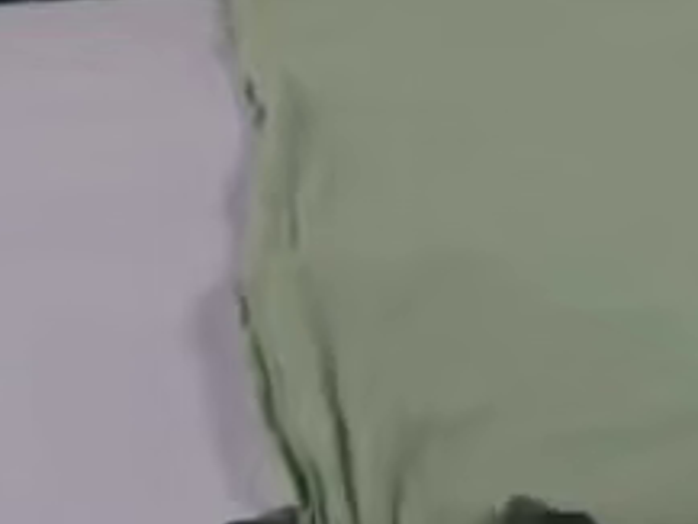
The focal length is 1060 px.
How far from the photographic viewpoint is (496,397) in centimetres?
26.8

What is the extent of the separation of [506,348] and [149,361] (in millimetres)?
98

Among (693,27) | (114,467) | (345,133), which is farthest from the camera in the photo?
(693,27)

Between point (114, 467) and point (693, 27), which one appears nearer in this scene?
point (114, 467)

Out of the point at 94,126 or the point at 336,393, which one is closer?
the point at 336,393

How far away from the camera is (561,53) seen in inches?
18.21

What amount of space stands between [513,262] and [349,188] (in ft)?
0.233

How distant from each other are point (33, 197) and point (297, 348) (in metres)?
0.139

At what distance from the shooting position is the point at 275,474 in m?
0.255

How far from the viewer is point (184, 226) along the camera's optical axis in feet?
1.162

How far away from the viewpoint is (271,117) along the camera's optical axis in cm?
40.1

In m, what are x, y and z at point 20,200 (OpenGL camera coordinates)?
(-0.115, 0.021, -0.372)

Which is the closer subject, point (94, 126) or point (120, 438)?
point (120, 438)

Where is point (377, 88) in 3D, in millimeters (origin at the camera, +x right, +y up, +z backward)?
(12, 71, -436)

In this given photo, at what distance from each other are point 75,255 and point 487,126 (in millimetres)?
163

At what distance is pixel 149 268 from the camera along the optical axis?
334 millimetres

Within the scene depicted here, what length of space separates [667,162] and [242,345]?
0.172 meters

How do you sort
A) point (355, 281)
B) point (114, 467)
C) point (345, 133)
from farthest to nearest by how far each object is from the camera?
point (345, 133), point (355, 281), point (114, 467)

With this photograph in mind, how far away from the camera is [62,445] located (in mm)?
266

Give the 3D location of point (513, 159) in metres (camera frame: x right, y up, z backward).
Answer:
(0.059, 0.037, -0.384)

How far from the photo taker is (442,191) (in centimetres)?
36.5

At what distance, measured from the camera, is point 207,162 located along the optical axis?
39.1cm

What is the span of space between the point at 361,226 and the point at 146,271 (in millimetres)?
71
